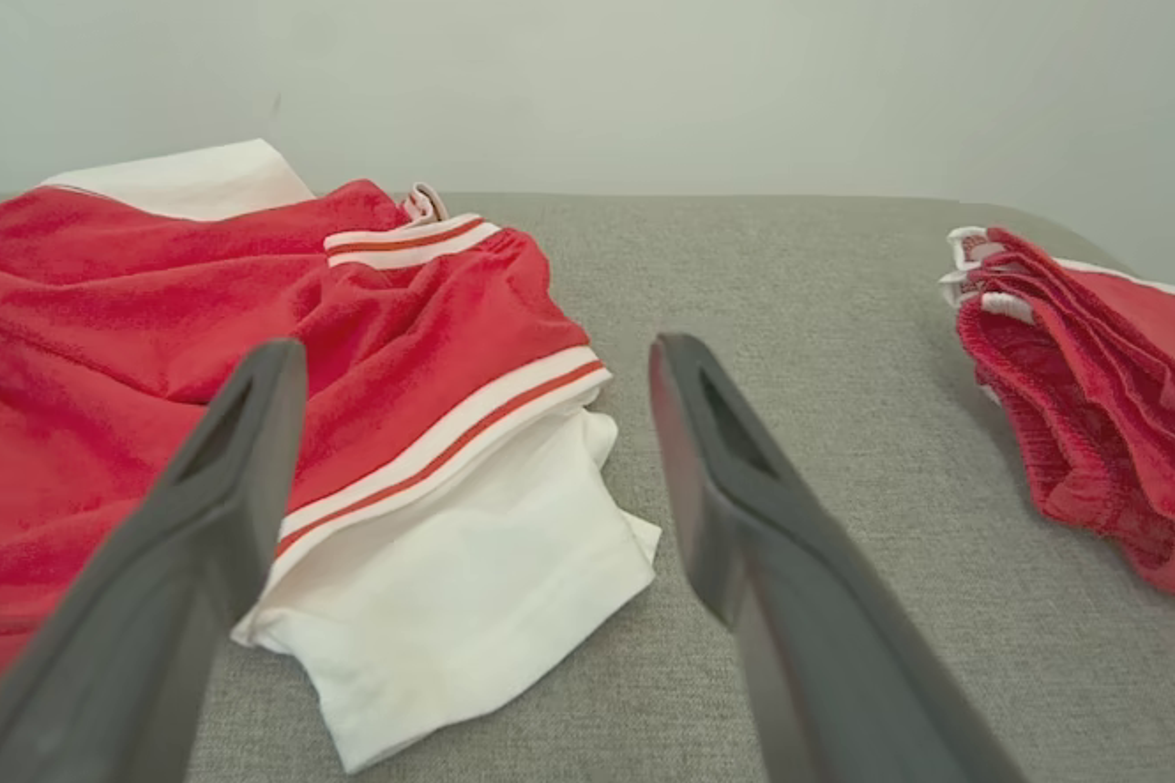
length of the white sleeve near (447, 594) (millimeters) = 91
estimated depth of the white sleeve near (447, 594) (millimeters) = 225
